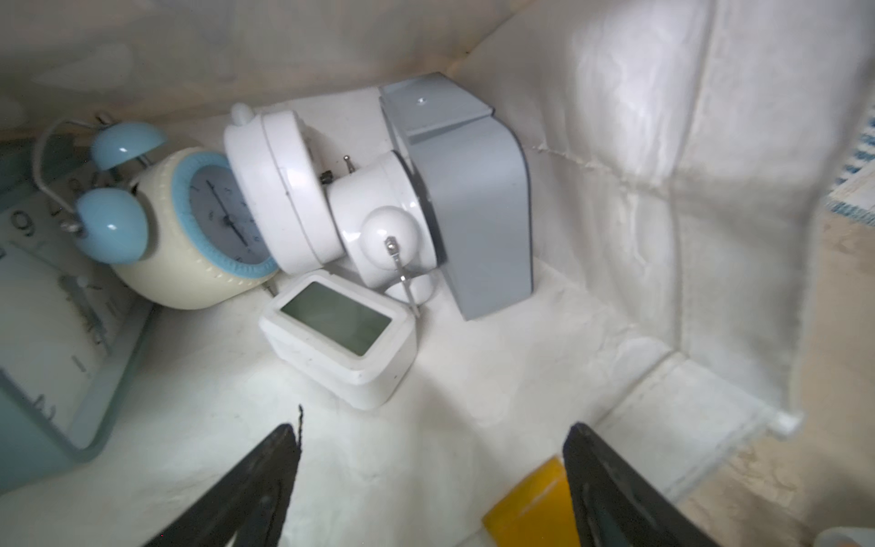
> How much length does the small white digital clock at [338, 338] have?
0.090m.
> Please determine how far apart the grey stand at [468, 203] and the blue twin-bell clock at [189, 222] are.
0.146m.
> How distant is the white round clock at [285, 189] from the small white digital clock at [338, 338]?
0.080m.
